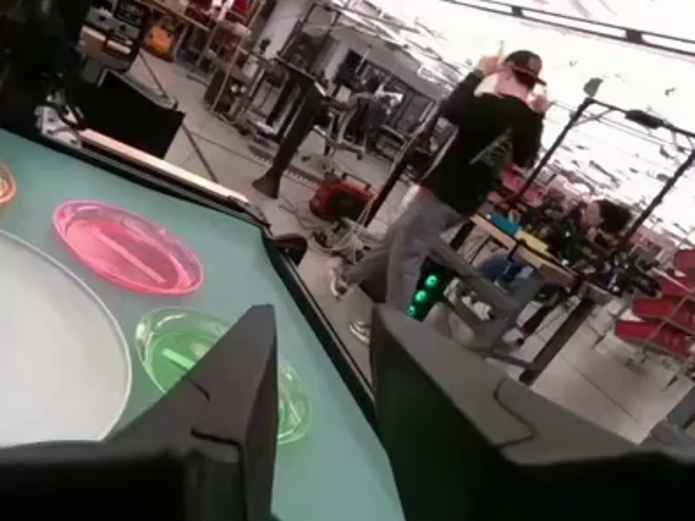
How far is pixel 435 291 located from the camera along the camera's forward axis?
3.067 meters

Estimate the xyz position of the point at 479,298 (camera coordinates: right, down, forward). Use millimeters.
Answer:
(642, 186, 2979)

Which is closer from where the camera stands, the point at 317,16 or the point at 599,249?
the point at 599,249

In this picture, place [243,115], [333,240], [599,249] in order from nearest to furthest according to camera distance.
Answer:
[599,249]
[333,240]
[243,115]

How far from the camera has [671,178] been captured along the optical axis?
3.768 meters

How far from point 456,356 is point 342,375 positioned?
0.515 metres

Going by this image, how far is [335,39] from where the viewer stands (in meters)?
4.660

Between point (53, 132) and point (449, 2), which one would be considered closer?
point (53, 132)

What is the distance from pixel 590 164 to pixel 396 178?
1.261 metres

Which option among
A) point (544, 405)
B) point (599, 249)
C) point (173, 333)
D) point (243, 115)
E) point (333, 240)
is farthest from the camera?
point (243, 115)

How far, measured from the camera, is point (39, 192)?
0.544 meters

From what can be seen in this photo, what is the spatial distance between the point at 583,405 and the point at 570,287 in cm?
88.9

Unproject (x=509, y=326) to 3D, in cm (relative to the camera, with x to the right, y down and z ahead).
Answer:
(76.8, 31.7, 291.6)

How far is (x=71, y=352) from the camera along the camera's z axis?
1.214ft

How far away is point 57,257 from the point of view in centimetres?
46.7

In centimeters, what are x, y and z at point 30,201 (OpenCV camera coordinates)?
(-30.7, -5.7, 51.6)

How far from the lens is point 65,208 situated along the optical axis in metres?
0.526

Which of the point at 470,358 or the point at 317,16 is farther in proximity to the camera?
the point at 317,16

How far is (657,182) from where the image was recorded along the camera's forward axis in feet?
12.589

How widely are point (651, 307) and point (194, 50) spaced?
12.175ft

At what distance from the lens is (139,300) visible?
1.592 feet

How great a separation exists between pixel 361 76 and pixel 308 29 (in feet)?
1.930

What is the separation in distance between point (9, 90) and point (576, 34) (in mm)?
4419
